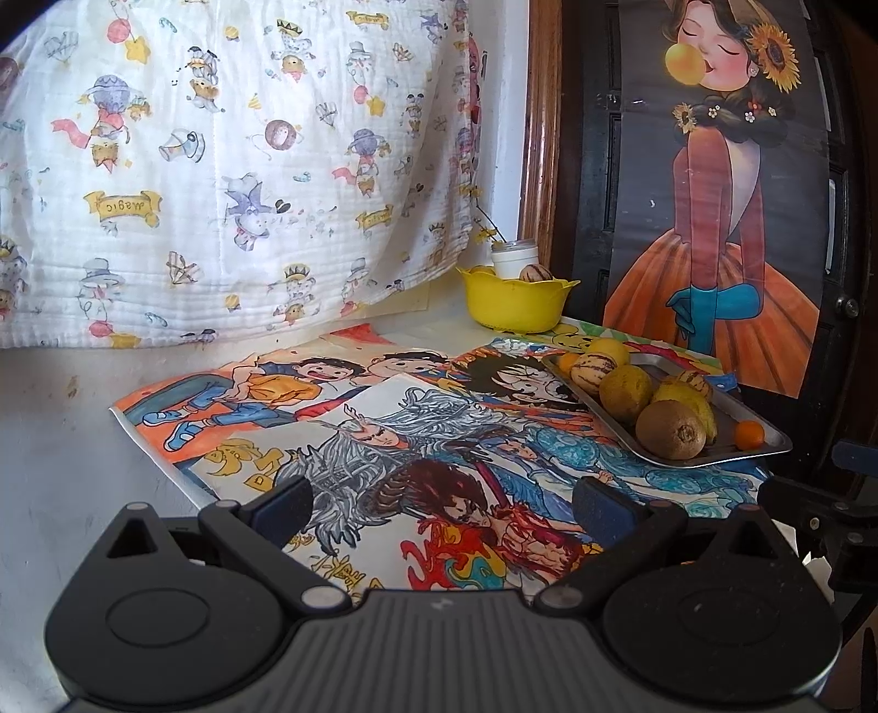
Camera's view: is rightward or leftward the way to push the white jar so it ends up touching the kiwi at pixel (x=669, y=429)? rightward
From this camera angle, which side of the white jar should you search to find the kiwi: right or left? right
